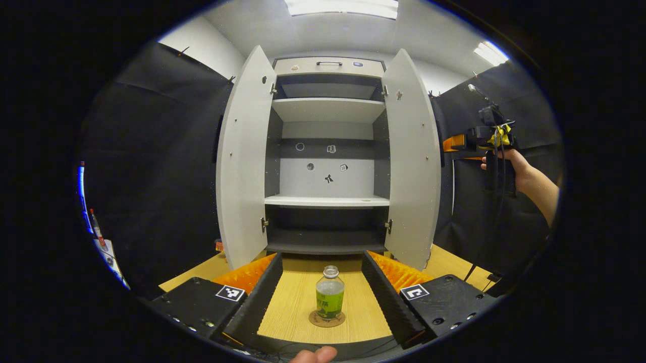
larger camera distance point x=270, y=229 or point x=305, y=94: point x=305, y=94
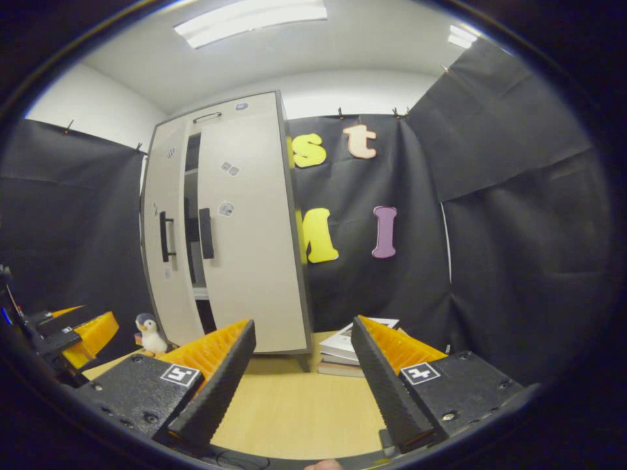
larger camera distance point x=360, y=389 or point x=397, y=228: point x=397, y=228
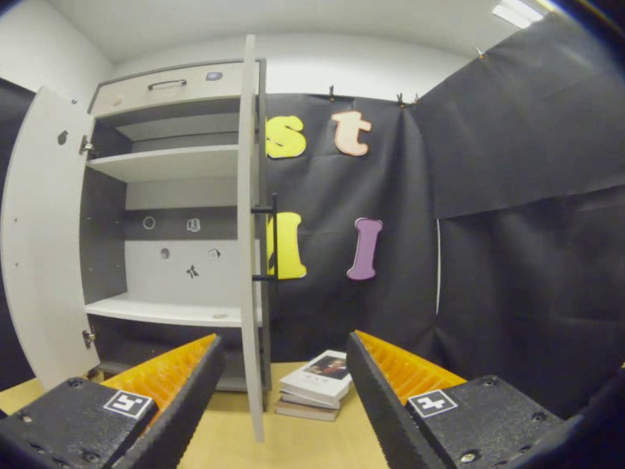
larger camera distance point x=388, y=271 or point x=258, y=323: point x=388, y=271
